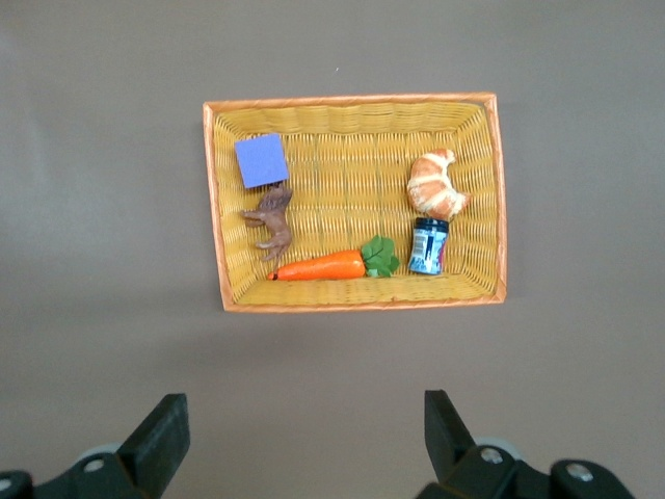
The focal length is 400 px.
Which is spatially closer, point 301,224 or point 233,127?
point 233,127

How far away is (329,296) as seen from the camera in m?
0.567

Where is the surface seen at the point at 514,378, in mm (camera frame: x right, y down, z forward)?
(277, 197, 616)

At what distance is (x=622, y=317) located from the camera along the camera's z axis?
612 mm

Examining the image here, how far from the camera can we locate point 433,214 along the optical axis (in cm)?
57.2

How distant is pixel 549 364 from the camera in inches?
24.22

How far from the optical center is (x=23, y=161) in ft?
1.940

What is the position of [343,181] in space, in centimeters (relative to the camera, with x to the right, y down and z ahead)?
(1.2, -10.3, 59.4)

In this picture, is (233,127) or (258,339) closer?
(233,127)

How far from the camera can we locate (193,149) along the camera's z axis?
0.593 metres

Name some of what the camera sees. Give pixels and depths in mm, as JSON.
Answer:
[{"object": "yellow basket", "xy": [498, 199], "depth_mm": 548}]

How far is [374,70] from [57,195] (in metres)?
0.507

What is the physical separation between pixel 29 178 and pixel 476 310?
0.698m

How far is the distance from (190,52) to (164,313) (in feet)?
1.275

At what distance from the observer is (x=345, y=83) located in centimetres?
59.0

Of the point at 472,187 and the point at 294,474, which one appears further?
the point at 294,474

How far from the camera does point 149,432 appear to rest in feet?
0.393

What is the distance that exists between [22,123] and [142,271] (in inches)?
11.05
